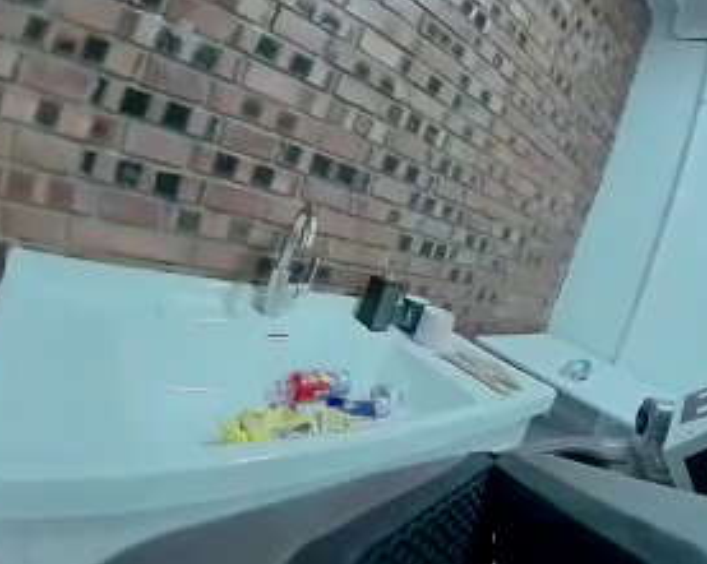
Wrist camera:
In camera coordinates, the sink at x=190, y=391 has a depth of 68.7 centimetres.
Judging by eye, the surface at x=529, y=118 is 114.1 centimetres from the camera.
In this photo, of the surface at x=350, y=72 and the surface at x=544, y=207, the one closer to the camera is the surface at x=350, y=72.
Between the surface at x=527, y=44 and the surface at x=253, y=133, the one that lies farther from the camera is the surface at x=527, y=44.
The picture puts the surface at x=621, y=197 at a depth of 141.7 centimetres.
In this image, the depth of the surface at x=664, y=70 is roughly 125.5 centimetres.
